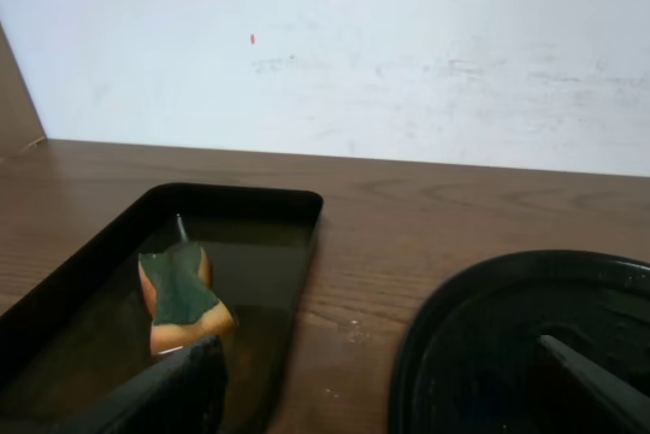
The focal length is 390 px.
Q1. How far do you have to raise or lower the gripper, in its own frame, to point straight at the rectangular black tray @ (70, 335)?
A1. 135 millimetres down

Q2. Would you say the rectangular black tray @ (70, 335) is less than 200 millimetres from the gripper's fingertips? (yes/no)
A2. No

